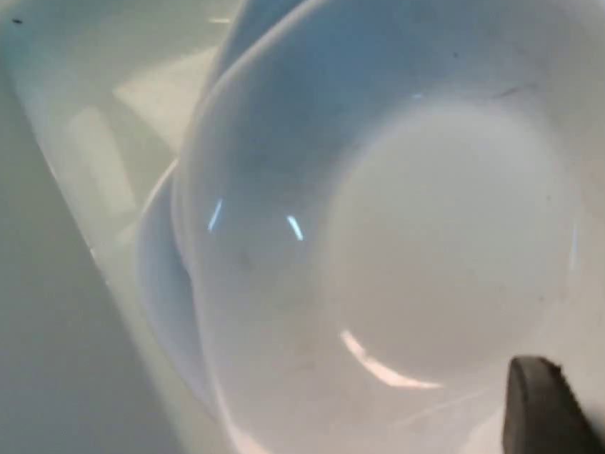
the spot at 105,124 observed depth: 15 inches
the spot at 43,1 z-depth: 17 inches
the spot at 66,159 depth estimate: 16 inches
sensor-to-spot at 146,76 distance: 15 inches
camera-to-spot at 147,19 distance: 16 inches
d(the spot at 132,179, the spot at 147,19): 4 inches
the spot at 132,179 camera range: 15 inches
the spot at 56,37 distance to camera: 17 inches
